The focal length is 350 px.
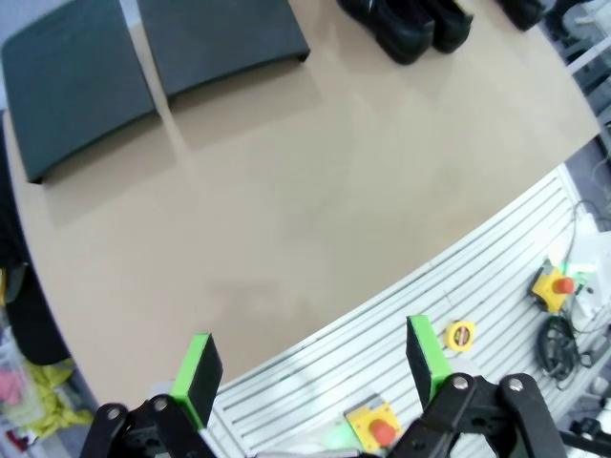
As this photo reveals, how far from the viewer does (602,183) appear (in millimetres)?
1859

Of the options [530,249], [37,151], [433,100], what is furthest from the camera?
[530,249]

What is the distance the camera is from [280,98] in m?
0.501

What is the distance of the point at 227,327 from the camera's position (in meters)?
0.441

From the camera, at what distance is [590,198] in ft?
5.930

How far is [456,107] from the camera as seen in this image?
1.807 ft

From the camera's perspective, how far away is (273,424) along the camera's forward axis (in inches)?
22.03

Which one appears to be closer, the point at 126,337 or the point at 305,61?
the point at 126,337

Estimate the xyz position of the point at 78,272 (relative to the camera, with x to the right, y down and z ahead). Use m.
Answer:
(-0.322, 0.053, 0.418)

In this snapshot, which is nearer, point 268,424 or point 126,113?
point 126,113

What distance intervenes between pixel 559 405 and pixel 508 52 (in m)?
0.863

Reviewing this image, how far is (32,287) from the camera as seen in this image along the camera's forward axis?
33.09 inches

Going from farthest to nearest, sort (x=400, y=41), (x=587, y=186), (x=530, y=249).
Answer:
(x=587, y=186)
(x=530, y=249)
(x=400, y=41)

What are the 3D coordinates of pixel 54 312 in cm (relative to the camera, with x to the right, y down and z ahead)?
(-36.4, 11.2, 40.2)

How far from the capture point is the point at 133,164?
0.452 m

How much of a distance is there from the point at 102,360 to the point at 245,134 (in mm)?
384

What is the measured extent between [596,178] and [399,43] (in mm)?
2362

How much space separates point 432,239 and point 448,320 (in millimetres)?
227

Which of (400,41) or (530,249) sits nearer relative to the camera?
(400,41)

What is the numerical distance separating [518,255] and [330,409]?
524 mm

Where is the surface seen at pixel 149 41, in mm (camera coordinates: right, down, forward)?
(-218, -269, 398)

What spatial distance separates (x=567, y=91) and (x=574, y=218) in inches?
13.04

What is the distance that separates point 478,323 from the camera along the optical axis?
64.7cm
